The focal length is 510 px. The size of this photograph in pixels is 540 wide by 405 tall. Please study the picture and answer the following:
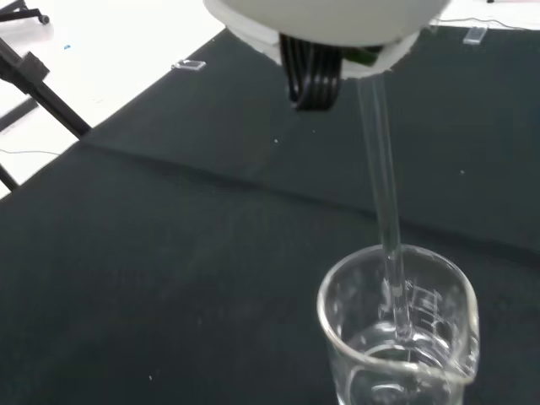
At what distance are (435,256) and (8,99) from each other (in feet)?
8.199

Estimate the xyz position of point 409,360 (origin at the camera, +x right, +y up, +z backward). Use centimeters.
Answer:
(7.4, -8.5, -28.1)

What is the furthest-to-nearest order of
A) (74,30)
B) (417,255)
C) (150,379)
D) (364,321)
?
(74,30) > (150,379) > (364,321) > (417,255)

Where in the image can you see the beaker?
[396, 328]

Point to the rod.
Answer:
[385,194]

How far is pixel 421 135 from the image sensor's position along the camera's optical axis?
1.564 ft

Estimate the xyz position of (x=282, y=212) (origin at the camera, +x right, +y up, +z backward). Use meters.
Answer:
(0.008, -0.007, -0.431)

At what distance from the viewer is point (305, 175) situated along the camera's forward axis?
18.20 inches

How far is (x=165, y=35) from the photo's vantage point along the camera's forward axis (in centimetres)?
273.3

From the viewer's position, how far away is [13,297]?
1.350 feet

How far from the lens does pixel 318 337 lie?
335 mm

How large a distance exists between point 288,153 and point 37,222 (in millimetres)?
242

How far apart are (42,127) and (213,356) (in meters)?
2.042

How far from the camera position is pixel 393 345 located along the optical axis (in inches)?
11.16

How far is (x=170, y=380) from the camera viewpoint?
0.330 meters

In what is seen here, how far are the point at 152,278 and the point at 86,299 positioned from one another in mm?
51

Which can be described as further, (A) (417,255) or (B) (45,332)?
(B) (45,332)

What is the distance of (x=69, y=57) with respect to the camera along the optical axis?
2.731 meters

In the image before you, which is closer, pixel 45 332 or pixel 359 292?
pixel 359 292
